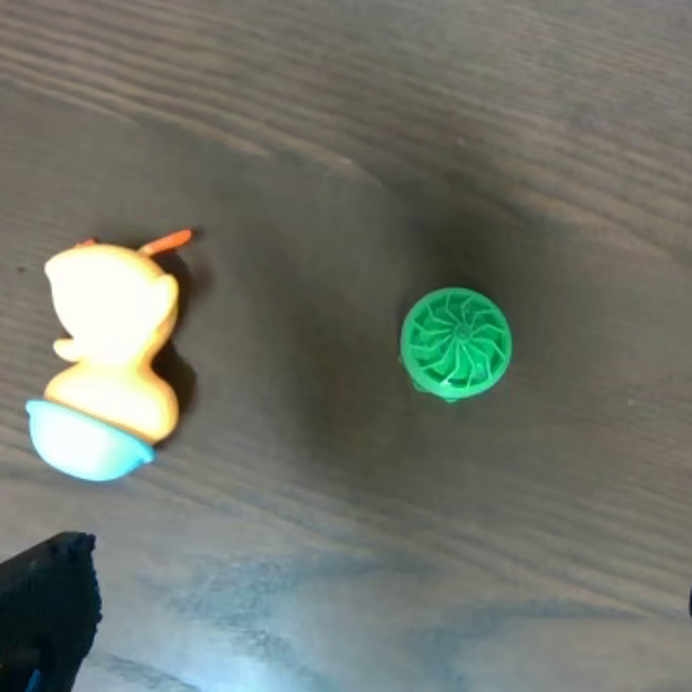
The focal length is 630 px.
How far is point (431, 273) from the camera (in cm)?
32.2
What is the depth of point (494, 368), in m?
0.285
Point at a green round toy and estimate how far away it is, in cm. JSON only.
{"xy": [456, 329], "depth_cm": 28.6}
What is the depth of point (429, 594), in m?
0.283
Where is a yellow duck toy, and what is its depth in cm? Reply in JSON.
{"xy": [102, 416], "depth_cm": 25.1}
